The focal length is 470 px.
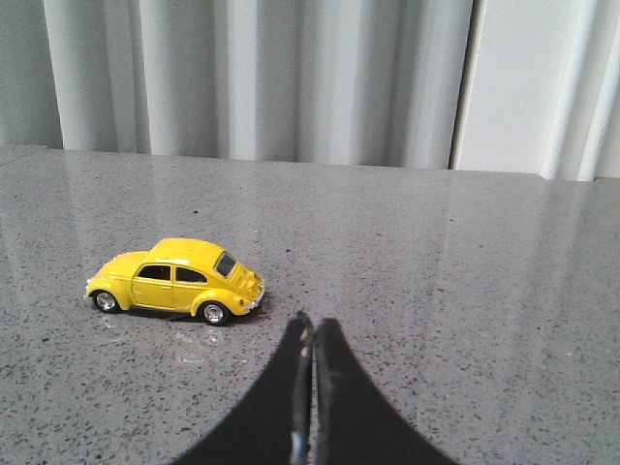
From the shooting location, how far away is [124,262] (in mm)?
302

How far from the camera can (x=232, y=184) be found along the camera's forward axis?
0.550 meters

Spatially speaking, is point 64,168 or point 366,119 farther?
point 366,119

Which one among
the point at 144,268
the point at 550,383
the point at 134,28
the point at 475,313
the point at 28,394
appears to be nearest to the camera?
the point at 28,394

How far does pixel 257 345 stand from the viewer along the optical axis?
0.900 feet

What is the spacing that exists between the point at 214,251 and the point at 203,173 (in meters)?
0.305

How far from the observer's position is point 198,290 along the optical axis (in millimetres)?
285

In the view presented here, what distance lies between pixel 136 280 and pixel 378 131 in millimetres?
453

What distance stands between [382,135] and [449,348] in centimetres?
43.7

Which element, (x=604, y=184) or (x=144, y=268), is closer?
(x=144, y=268)

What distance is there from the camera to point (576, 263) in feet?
1.289

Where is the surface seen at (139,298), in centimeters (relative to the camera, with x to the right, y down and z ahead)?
(-10.6, 4.7, 29.2)

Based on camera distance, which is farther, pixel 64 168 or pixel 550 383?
pixel 64 168

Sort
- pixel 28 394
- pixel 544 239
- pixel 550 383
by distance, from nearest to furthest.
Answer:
pixel 28 394 < pixel 550 383 < pixel 544 239

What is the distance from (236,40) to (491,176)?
0.378 metres

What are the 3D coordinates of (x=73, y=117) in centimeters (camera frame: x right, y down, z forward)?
(-33.1, -14.3, 65.8)

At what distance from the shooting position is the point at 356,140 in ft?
2.135

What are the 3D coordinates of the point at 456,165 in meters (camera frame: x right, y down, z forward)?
(0.197, -0.078, 0.653)

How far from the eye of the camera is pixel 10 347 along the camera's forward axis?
0.263m

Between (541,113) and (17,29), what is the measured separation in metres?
0.706

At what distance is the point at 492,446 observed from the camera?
0.213 meters

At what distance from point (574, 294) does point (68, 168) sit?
553 millimetres

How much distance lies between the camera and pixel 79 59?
0.642 meters
